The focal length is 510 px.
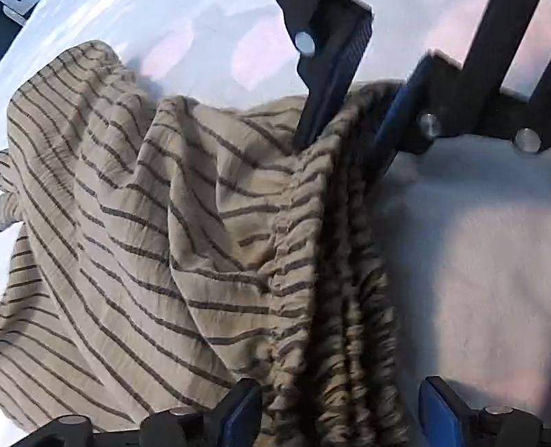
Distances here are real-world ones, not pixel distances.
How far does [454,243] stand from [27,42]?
4.304 feet

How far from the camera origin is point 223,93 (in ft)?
1.008

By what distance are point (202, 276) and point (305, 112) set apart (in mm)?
68

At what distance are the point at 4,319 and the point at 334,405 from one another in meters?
0.316

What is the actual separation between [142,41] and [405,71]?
13.04 inches

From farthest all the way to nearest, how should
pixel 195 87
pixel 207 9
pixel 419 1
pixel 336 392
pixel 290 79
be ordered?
pixel 207 9
pixel 195 87
pixel 290 79
pixel 419 1
pixel 336 392

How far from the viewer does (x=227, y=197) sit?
19.8 cm

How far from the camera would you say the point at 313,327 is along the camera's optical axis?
0.152m

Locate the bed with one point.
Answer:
(512, 249)

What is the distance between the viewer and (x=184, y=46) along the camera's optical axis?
1.271 feet

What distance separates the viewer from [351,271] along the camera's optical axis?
161 mm

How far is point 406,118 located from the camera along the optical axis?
0.538 feet

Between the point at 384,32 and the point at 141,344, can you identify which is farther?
the point at 384,32

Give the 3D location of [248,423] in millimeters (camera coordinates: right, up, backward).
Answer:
(-8, -50, -121)

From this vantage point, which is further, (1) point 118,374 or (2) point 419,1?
(2) point 419,1

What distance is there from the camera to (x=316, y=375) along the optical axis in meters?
0.146

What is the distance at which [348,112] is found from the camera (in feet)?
0.580

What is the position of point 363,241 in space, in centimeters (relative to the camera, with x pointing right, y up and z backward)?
(2.9, -0.6, -16.6)
